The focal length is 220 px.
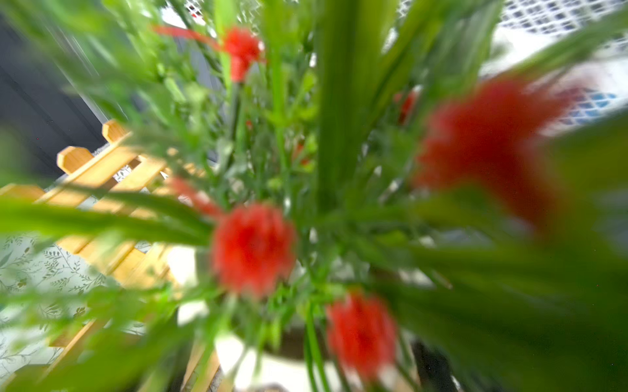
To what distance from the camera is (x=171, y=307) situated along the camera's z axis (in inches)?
4.88

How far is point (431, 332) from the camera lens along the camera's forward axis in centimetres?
7.6

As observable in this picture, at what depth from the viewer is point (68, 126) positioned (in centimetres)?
53.8

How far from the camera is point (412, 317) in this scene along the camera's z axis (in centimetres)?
8.1

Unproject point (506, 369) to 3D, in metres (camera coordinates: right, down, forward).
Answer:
(0.049, 0.040, 0.053)

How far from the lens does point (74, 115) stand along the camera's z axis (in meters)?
0.54

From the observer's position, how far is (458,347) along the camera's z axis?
0.07 metres

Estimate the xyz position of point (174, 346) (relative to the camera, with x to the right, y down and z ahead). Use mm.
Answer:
(-48, 53, 81)

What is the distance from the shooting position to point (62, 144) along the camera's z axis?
0.54 meters

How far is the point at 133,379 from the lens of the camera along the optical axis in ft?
0.21

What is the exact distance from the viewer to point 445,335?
0.230 feet
